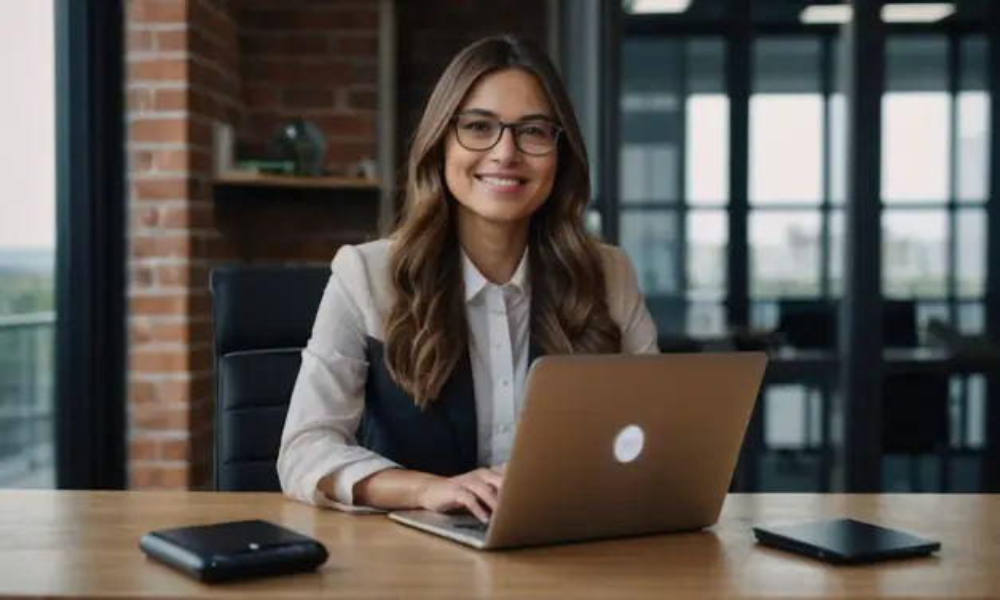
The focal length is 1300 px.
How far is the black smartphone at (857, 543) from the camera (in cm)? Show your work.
Opposite edges: (758, 542), (939, 542)
True size across the view ≈ 19.7 cm
Size in the image = 939 − 758 = 181 px
Distance from the camera = focal length × true size / size in the image = 1300 × 19.7 / 181 = 141.5 cm
